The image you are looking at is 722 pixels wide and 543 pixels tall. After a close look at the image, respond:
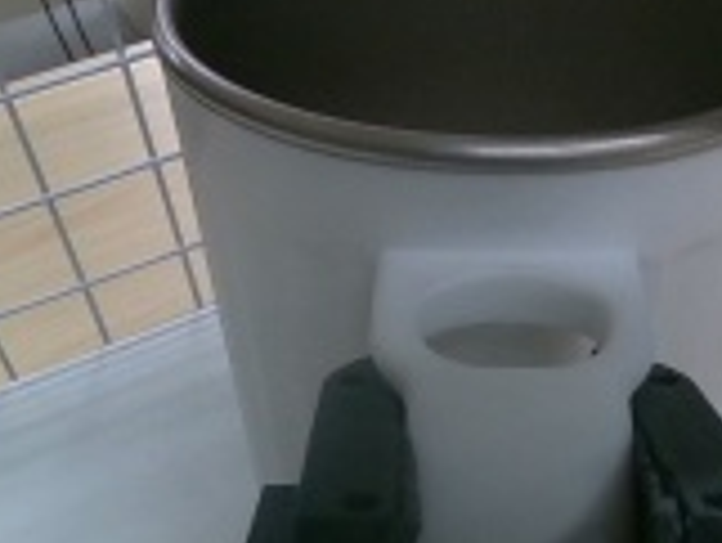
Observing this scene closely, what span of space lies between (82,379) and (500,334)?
164 millimetres

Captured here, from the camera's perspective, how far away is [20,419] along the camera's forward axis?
0.767ft

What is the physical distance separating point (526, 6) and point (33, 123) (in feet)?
0.774

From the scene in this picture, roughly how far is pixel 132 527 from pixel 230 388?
0.042 metres

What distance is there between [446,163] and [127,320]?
193 mm

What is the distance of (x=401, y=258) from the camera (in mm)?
100

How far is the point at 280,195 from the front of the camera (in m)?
0.107

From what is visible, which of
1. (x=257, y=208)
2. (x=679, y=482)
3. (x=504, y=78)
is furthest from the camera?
(x=504, y=78)

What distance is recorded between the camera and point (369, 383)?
0.091 meters

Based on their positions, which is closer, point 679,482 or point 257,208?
point 679,482

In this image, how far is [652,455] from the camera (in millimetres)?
80

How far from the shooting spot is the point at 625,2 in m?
0.179

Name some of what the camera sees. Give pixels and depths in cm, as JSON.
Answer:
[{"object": "white mug", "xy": [500, 190], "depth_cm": 9.4}]

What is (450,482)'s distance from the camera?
3.21 inches

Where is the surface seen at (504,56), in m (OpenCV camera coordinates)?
(0.028, -0.041, 0.192)

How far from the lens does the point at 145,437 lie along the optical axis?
22.4 centimetres

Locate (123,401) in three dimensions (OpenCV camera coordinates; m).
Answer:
(-0.057, 0.031, 0.234)
